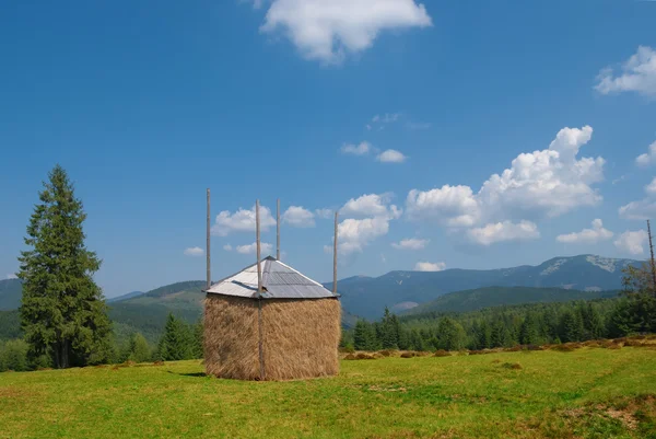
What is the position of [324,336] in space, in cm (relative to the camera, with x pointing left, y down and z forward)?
(21, 631, 2372)

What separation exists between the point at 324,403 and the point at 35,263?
109 ft

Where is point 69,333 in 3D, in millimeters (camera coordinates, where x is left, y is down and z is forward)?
(21984, 9667, 37406)

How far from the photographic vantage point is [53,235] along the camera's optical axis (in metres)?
38.1

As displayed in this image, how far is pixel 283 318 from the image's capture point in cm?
2244

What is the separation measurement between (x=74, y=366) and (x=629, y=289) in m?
71.7

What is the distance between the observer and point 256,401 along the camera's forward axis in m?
16.3

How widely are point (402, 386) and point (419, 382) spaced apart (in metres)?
1.59

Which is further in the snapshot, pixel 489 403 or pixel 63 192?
pixel 63 192

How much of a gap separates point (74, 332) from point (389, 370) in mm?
27768

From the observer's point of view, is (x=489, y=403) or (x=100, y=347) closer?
(x=489, y=403)

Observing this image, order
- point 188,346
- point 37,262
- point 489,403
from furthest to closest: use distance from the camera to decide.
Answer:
point 188,346 > point 37,262 > point 489,403

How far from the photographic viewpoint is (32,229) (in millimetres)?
37812

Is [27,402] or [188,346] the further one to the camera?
[188,346]

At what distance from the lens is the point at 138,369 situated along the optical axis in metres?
29.4

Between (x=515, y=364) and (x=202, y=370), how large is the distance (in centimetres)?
1900

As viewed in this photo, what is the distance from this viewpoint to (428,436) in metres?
11.1

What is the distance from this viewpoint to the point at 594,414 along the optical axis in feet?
42.0

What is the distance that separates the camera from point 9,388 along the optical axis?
20.7 m

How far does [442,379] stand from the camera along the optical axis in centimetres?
2131

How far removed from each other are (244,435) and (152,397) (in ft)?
24.0

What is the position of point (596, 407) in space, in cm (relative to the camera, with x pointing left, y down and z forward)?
(-834, 584, 1366)

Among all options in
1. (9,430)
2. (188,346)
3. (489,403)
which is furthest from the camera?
(188,346)
